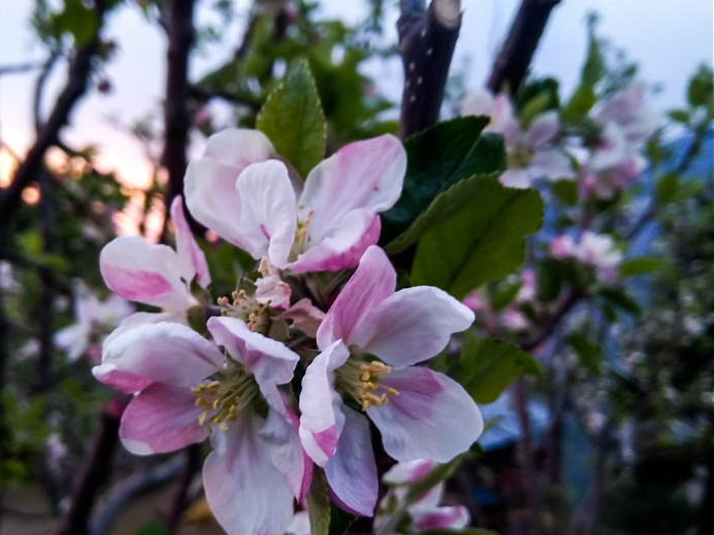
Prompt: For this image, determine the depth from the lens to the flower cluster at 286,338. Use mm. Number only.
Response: 126

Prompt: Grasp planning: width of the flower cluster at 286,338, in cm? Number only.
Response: 7.2

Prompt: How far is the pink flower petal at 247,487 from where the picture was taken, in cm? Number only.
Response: 12.9

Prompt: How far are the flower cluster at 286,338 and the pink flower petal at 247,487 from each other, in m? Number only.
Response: 0.030

